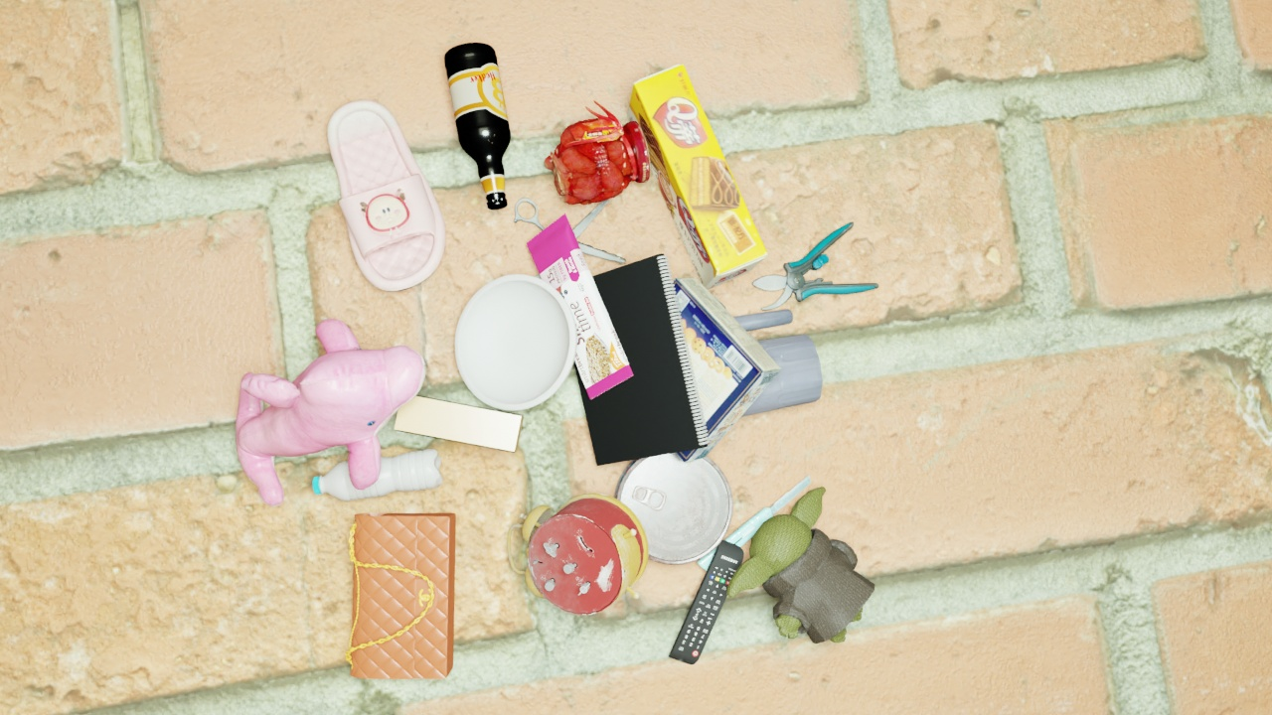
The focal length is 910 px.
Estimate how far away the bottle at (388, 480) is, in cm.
100.1
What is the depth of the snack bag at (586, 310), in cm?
100.7
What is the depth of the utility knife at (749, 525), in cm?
105.1
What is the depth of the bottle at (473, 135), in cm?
102.9
